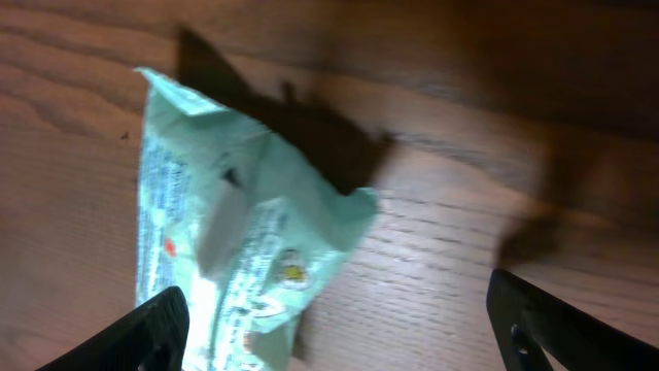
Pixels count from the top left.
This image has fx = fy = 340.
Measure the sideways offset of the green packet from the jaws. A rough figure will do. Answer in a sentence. The left-right offset of the green packet with respect to the end effector is 2 cm left.
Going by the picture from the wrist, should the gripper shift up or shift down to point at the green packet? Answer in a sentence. To face the green packet head-on, the arm should shift in its camera frame up.
